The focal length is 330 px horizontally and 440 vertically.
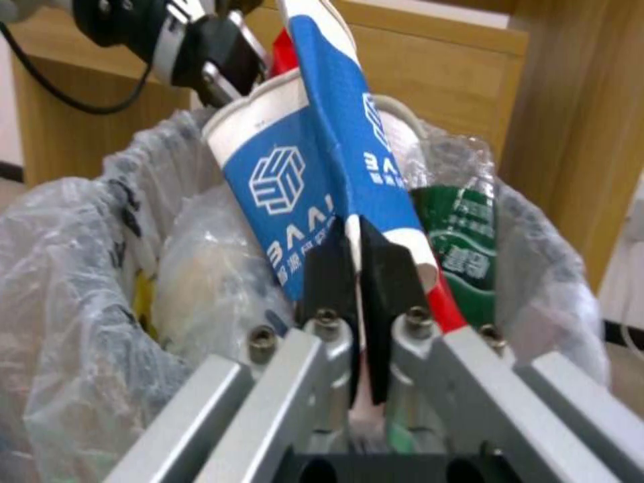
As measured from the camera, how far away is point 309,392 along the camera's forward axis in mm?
73

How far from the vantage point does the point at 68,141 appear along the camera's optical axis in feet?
1.47

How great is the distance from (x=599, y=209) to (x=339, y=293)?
0.33 m

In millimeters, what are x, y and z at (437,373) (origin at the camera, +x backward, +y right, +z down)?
(-79, 28, 24)

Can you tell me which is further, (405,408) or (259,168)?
(259,168)

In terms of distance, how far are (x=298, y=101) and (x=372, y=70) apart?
207 millimetres

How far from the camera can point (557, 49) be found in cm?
41.5

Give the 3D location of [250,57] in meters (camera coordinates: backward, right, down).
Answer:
(-0.205, -0.046, -0.087)

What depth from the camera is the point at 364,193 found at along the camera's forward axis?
13.8cm

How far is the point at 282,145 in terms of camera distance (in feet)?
0.49

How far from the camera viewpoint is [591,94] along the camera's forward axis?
0.34 meters

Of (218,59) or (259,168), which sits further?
(218,59)

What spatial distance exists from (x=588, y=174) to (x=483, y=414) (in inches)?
14.01

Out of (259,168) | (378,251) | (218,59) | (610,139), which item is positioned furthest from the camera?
(610,139)

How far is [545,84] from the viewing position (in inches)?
16.96

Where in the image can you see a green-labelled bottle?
(463, 248)

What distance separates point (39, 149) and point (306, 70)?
0.46m

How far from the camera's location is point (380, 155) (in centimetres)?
15.0
